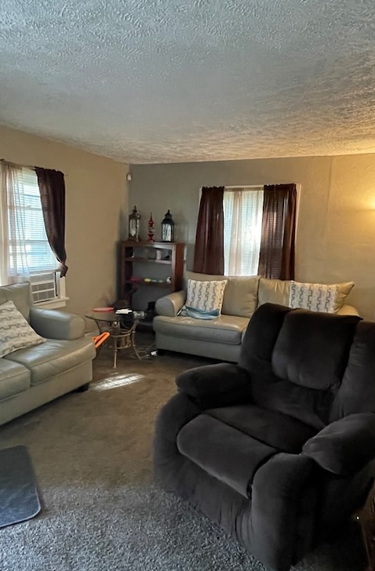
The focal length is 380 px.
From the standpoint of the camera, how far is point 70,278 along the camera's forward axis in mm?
4641

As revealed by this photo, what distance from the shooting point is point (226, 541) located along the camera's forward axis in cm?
173

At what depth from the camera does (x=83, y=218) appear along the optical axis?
15.5 ft

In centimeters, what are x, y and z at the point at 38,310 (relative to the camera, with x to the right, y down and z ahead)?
(-137, 24, 358)

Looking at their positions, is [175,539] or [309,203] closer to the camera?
[175,539]

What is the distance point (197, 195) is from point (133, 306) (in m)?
1.86

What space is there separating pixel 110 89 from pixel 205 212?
8.51ft

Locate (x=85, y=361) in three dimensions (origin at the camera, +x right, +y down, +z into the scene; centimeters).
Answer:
(-88, 66, 332)

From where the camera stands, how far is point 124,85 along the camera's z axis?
8.20 feet

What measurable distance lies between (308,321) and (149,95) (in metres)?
1.85

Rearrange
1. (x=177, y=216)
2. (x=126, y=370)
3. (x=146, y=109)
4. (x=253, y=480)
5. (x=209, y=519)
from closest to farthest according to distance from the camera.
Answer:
(x=253, y=480) < (x=209, y=519) < (x=146, y=109) < (x=126, y=370) < (x=177, y=216)

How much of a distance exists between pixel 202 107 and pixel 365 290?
9.41ft

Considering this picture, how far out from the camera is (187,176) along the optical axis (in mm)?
5216

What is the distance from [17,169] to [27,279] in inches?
43.6

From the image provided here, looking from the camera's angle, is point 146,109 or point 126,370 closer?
point 146,109

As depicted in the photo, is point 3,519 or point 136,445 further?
point 136,445

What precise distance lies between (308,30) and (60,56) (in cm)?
131

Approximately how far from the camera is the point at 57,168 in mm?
4306

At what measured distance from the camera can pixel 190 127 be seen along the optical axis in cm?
342

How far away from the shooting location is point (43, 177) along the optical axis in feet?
13.4

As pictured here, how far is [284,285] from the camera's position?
14.7 feet

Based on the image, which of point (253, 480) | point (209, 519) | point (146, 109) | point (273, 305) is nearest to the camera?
point (253, 480)

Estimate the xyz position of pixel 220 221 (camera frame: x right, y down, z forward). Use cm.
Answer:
(44, -83, 499)
